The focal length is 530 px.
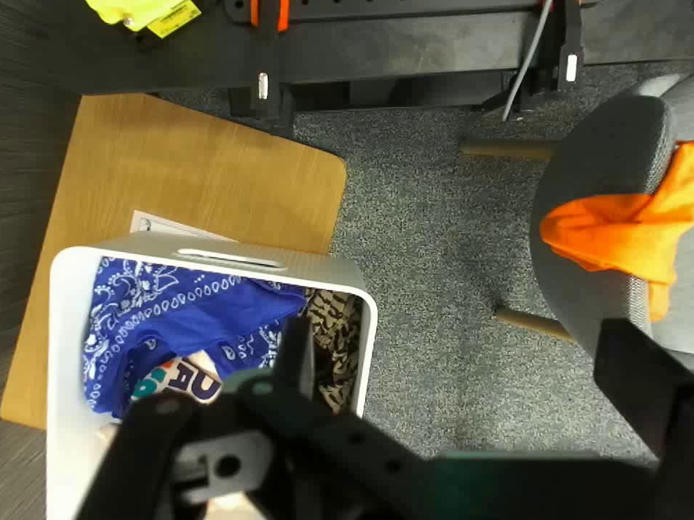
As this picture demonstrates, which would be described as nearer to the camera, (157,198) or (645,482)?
(645,482)

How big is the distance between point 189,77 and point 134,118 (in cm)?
20.2

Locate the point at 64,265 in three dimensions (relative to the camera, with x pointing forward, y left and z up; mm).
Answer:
(480, 253, -5)

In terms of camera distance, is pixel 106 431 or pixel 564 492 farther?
pixel 106 431

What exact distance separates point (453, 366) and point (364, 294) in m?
0.930

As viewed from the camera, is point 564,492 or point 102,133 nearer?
point 564,492

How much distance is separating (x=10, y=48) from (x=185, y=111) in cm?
28.9

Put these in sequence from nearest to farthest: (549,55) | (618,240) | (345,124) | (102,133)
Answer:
(549,55) < (618,240) < (102,133) < (345,124)

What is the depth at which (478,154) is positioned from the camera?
124.3cm

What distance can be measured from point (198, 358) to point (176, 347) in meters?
0.027

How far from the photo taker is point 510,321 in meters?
1.234

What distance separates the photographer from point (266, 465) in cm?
11.5

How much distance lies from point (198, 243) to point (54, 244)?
18.7cm

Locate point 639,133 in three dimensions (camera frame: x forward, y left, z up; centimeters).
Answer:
(55.8, -31.0, 13.4)

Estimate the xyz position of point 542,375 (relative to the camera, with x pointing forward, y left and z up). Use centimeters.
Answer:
(133.2, -49.5, -29.2)

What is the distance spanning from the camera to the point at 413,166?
4.125 ft

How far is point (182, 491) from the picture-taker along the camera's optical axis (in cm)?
10.2

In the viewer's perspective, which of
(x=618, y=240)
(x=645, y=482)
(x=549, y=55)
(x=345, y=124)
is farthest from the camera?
(x=345, y=124)

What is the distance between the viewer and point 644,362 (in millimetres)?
133

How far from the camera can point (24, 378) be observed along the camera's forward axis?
67.0 centimetres

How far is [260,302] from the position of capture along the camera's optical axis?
52.6cm

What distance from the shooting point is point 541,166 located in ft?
4.104

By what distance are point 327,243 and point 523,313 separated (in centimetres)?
73.8
